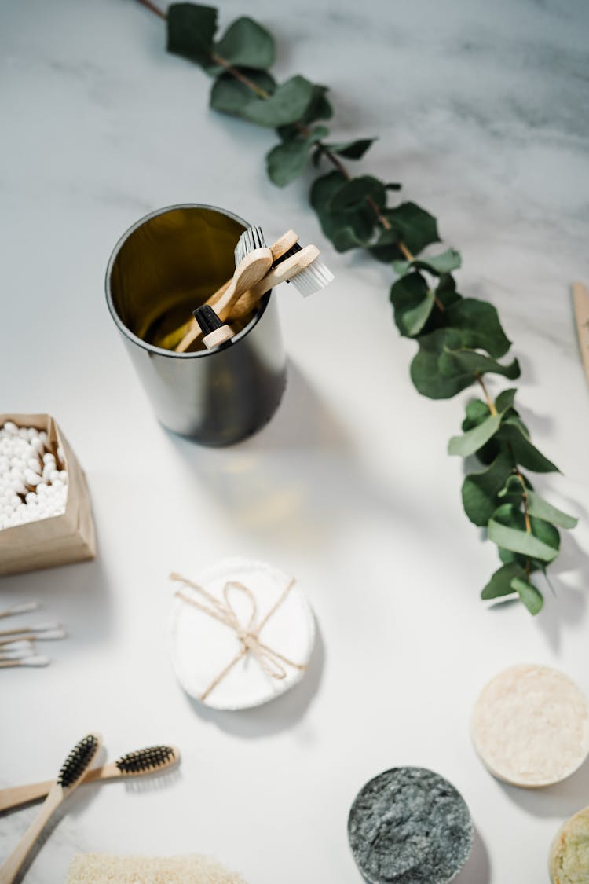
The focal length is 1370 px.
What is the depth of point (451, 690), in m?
0.70
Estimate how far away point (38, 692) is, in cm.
70.0
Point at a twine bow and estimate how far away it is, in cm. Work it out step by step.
Position in the image: (240, 630)
Edges: (178, 574), (284, 676)
Size in the image = sqrt((284 - 178)^2 + (676 - 574)^2) = 147 px
Real size: about 7.5 cm
Depth = focal length * real size / size in the image = 1370 * 7.5 / 147 = 69.9 cm
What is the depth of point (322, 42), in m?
0.78
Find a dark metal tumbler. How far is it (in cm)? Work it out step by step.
Position in the image: (170, 299)
Edges: (151, 213), (236, 441)
Size in the image = sqrt((236 - 151)^2 + (441 - 213)^2) = 243 px
Real size: about 11.9 cm
Depth = focal length * real size / size in the image = 1370 * 11.9 / 243 = 67.1 cm
